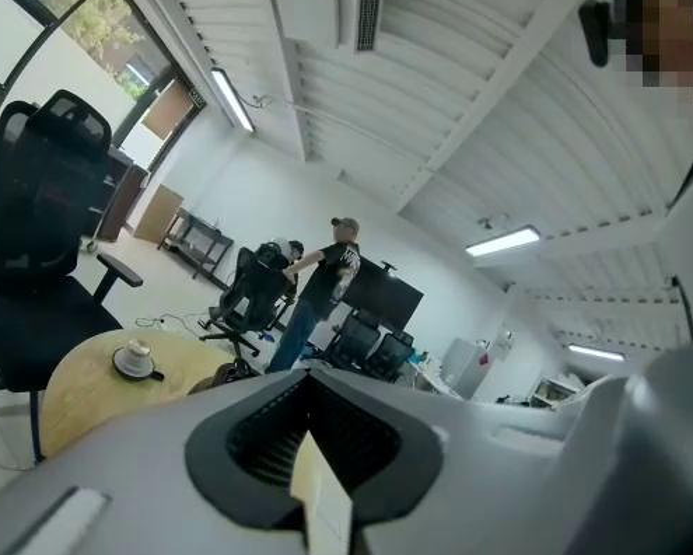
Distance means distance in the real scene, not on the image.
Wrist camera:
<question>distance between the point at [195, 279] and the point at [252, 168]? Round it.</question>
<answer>Somewhere around 2.2 m.</answer>
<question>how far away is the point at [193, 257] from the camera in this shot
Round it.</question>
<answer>It's 2.9 m away.</answer>
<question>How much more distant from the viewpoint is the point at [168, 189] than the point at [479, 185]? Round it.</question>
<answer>Just about 0.4 m.</answer>
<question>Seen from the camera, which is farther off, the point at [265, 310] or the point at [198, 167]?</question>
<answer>The point at [198, 167] is the farther one.</answer>
